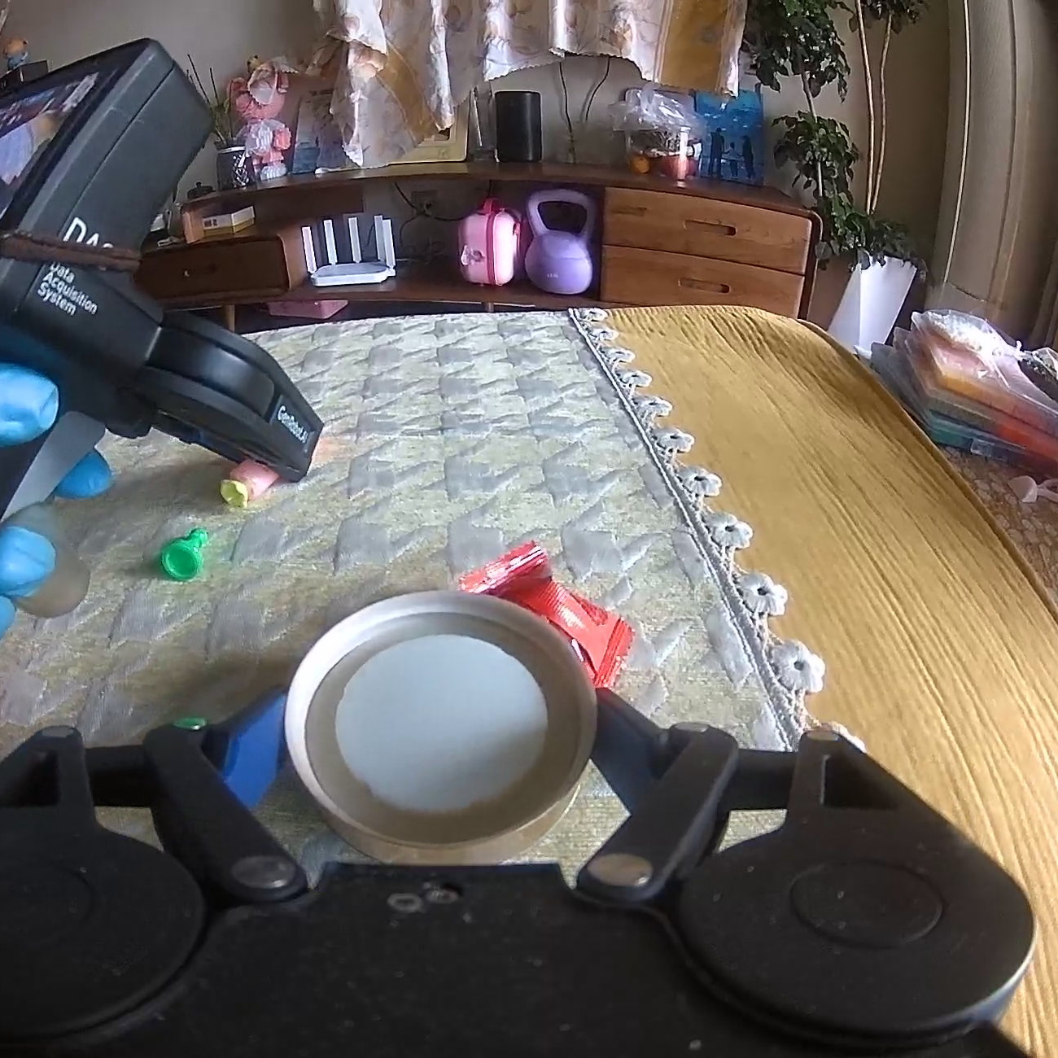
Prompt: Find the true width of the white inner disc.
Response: 5 centimeters

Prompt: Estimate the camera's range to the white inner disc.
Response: 13 centimeters

